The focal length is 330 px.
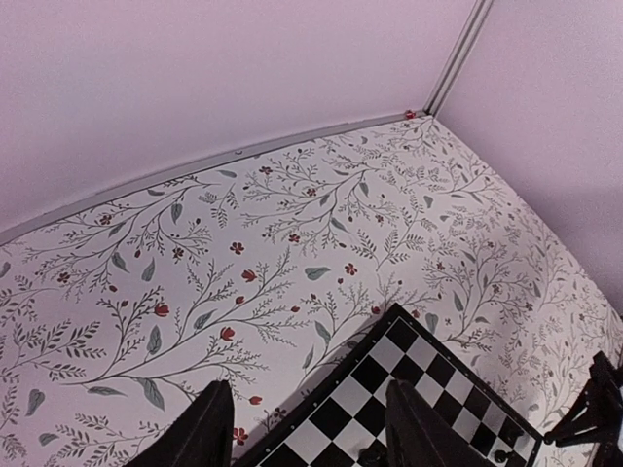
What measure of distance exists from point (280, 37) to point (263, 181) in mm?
208

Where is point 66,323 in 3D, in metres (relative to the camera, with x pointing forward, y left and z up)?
(0.277, 0.255, -0.100)

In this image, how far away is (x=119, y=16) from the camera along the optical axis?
0.844 ft

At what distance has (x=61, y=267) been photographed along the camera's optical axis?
31.1cm

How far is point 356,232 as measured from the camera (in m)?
0.453

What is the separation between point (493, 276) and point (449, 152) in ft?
1.023

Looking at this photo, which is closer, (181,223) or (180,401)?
(180,401)

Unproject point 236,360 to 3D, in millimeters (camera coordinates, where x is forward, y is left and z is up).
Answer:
(309, 72, -131)

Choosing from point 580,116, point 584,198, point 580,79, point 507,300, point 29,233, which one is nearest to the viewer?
point 29,233

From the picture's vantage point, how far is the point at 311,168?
51.1 centimetres

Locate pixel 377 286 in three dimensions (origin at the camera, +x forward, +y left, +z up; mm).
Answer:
(405, -86, -72)

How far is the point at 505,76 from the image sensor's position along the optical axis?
615 millimetres

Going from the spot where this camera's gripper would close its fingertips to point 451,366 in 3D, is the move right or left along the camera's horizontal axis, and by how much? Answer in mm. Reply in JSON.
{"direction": "right", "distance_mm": 165}

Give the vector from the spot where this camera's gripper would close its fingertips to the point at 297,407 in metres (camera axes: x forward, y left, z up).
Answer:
(0.186, 0.011, -0.115)

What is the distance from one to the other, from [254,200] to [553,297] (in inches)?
21.07

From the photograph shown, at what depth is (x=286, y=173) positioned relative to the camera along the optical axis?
0.492 meters

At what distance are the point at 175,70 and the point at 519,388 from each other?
0.607m

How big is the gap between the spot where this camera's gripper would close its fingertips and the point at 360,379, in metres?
0.243

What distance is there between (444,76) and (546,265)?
1.658ft

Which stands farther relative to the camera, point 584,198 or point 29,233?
point 584,198

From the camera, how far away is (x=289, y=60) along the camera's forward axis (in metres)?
0.448

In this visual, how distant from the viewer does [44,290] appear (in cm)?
28.8

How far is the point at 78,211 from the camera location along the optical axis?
14.18 inches

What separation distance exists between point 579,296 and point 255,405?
0.623 m

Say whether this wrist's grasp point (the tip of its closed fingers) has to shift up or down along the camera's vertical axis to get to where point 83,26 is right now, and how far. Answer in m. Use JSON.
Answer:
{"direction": "up", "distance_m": 0.256}

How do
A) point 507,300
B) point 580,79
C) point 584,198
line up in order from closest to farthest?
point 507,300
point 580,79
point 584,198
